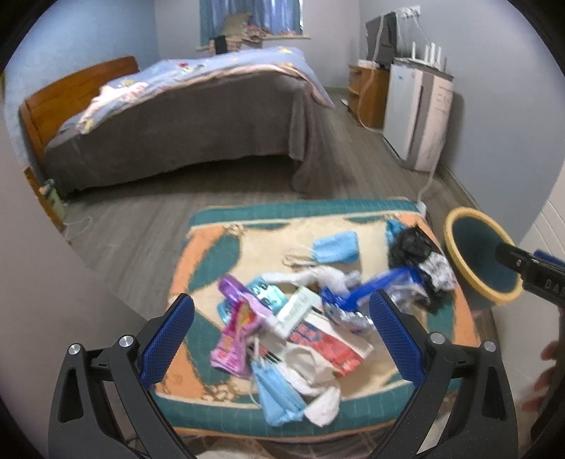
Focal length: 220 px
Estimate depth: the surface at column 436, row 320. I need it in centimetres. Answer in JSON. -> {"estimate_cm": 27.4}
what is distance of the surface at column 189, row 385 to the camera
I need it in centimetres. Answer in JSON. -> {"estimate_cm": 21.6}
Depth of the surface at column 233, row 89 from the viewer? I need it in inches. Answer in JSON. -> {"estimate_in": 26.0}
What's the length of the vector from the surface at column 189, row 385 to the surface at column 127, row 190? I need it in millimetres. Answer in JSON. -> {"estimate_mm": 1001}
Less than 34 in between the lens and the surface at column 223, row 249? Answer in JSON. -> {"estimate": true}
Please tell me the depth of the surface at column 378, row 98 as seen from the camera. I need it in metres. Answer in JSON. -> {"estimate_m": 1.273}
